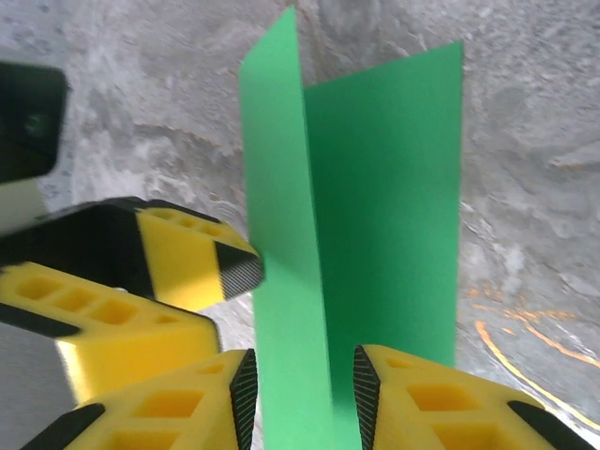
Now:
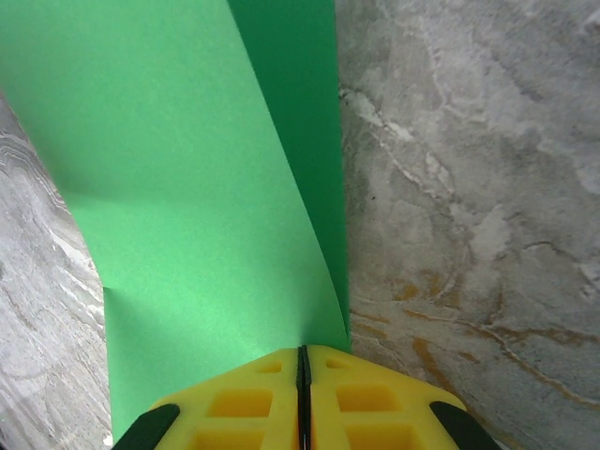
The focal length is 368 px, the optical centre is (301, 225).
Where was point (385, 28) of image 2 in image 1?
[459, 159]
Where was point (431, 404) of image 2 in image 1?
on the gripper
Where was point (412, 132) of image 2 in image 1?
[472, 207]
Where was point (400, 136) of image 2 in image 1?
[467, 209]
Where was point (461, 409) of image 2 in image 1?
on the gripper
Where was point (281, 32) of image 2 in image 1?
[407, 158]
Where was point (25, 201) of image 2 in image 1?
hidden
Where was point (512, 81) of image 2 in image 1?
[519, 185]
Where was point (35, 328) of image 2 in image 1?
hidden
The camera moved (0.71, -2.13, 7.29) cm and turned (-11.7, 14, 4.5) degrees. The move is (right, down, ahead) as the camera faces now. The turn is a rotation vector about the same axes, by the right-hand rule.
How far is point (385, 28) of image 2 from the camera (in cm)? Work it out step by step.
Same point in image 1: (459, 159)
Lens distortion: small
Without the rotation = (459, 159) rotated by (11.7, -14, -4.5) degrees = (358, 76)
Shift in y = 76 - 28 = 48 px
Pixels from centre = 76 - 225 = -149 px
Depth = (focal length * move down - pixels from centre * move ahead) / shift = (368 * (-2.13) - (-149) * 7.29) / 48 = (-783.84 - (-1086.21)) / 48 = 302.37 / 48 = 6.3 cm
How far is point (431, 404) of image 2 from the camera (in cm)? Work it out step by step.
Same point in image 1: it moves with the camera, so can't triangulate
Depth by eye ≈ 6.2 cm
